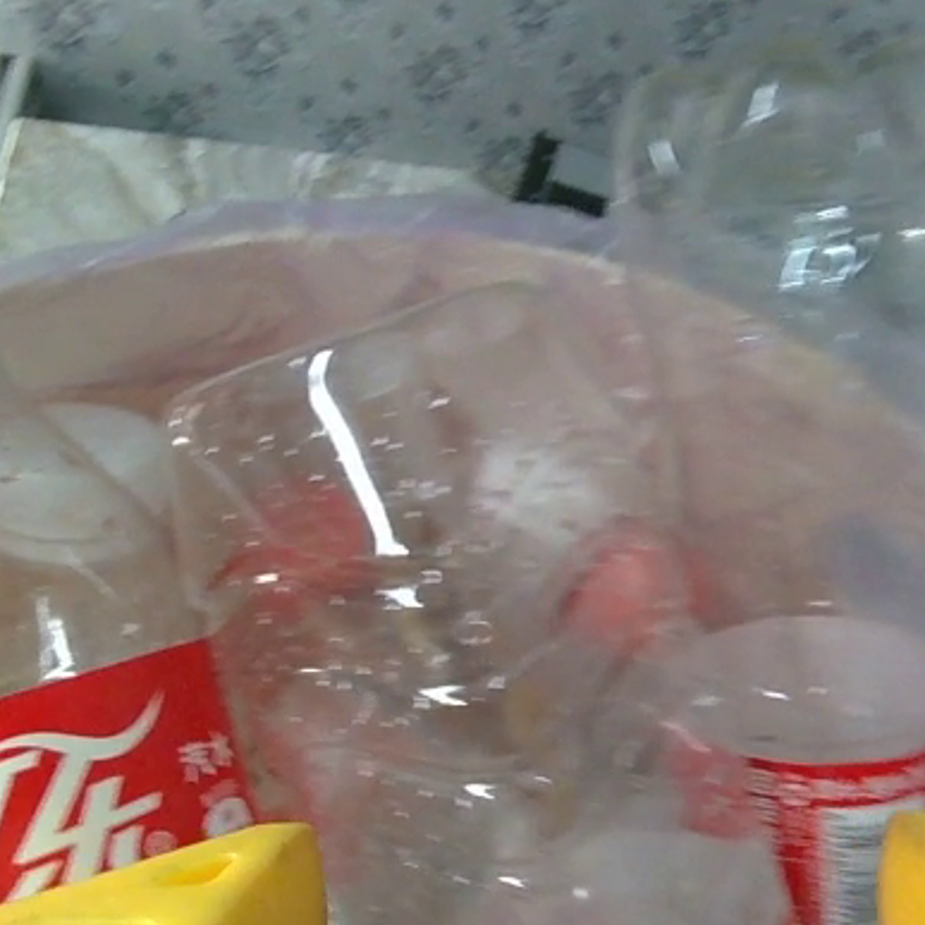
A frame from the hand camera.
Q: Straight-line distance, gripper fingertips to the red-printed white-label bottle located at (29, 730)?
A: Right now, the red-printed white-label bottle located at (29, 730) is 69 mm from the gripper tips.
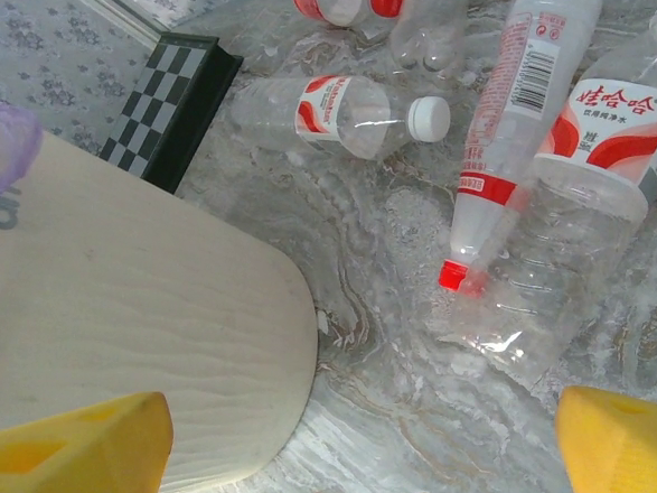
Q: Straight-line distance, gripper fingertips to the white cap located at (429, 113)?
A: Right now, the white cap located at (429, 113) is 255 mm from the gripper tips.
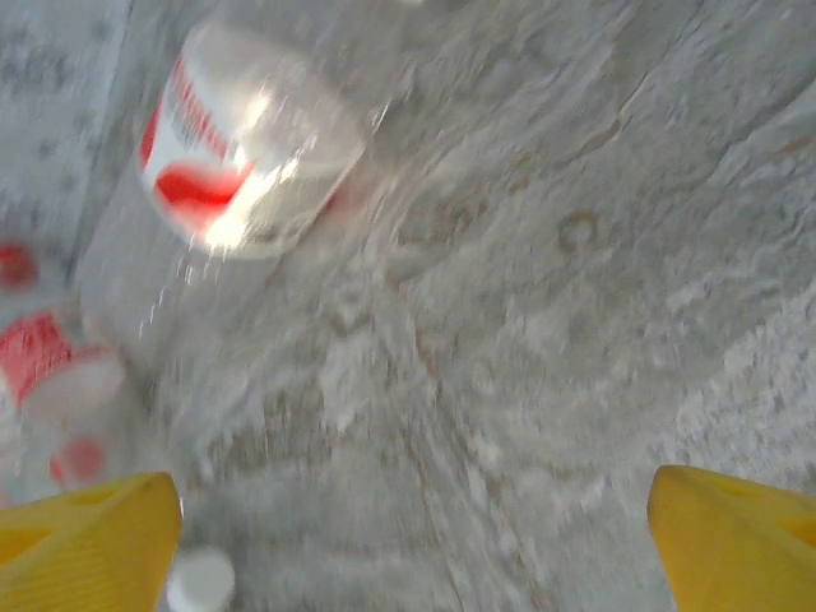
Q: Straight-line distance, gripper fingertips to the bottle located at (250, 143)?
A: Right now, the bottle located at (250, 143) is 111 mm from the gripper tips.
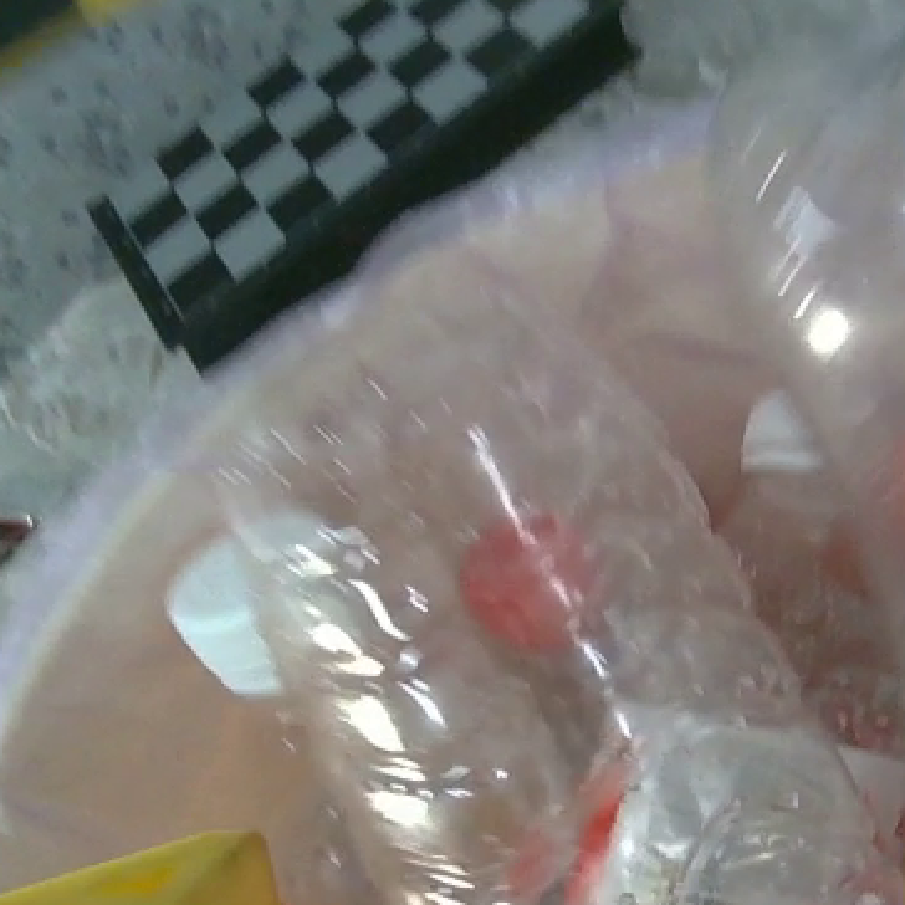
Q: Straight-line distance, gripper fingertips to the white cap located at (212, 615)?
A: Right now, the white cap located at (212, 615) is 104 mm from the gripper tips.
